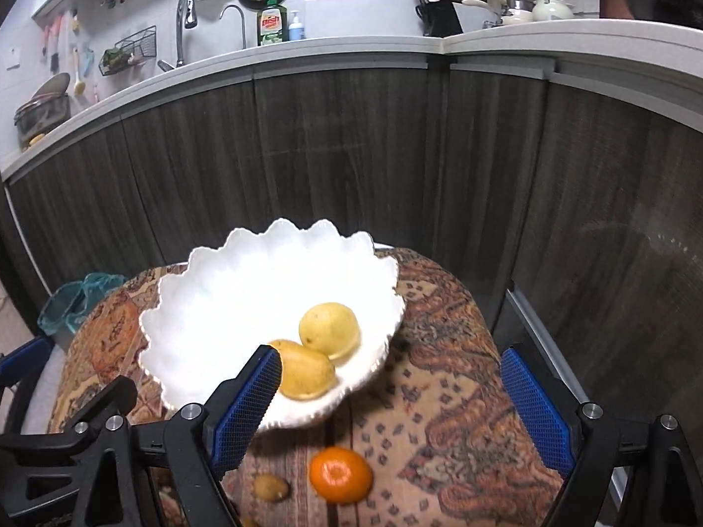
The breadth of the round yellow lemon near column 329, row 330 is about 59 mm.
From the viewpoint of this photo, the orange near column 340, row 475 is 175 mm away.
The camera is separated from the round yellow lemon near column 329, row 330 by 264 mm.
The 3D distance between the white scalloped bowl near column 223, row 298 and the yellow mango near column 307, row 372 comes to 182 mm.
